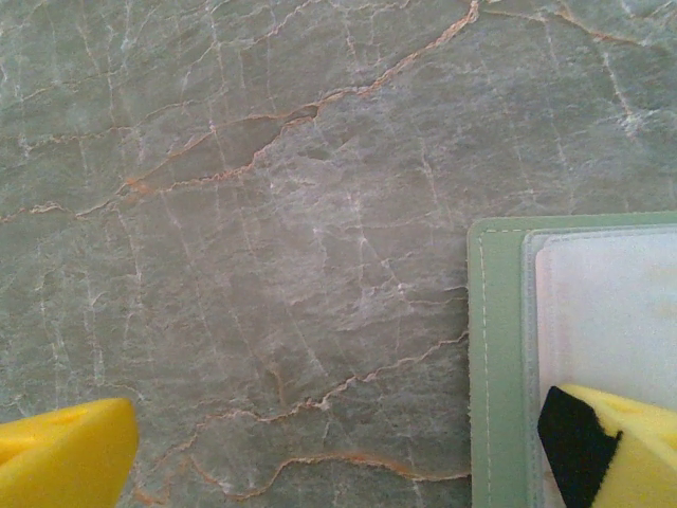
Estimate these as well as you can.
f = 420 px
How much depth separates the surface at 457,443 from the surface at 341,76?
~0.02 metres

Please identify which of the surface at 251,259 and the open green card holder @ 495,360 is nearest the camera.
the open green card holder @ 495,360

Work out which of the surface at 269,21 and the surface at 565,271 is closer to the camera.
the surface at 565,271

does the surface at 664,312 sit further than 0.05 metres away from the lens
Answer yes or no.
yes

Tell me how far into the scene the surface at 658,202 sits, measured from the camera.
~0.10 metres

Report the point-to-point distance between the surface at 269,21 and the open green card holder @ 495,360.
~0.13 metres

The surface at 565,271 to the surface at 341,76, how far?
~0.08 metres

